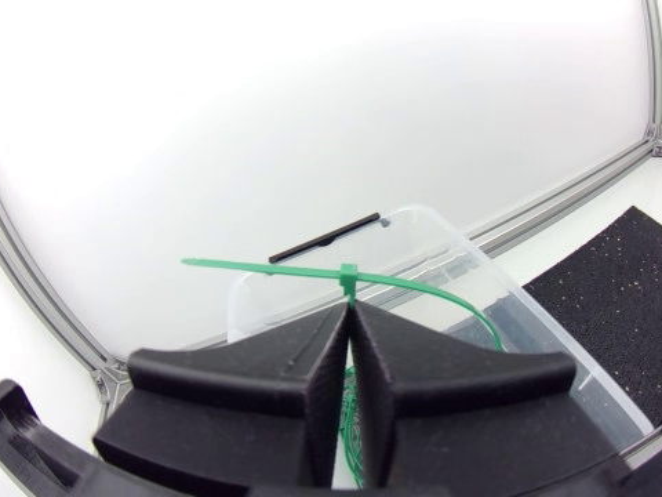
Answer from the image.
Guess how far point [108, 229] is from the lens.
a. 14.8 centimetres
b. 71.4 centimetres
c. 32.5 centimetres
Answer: c
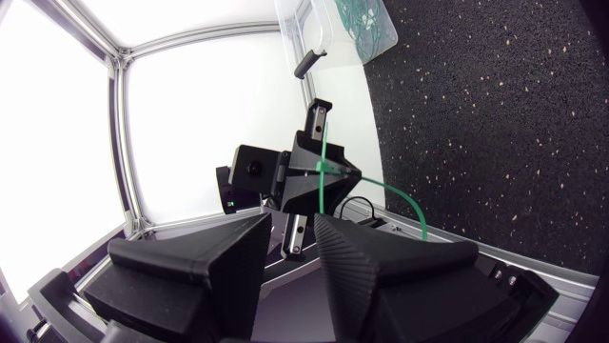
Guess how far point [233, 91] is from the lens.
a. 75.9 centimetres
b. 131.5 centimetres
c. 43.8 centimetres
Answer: a
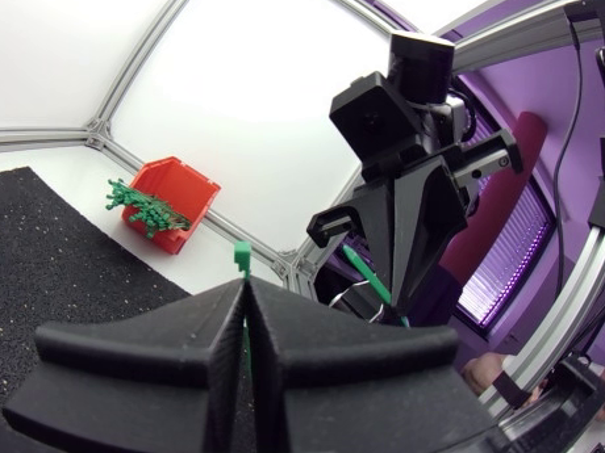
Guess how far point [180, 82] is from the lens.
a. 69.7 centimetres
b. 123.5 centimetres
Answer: a
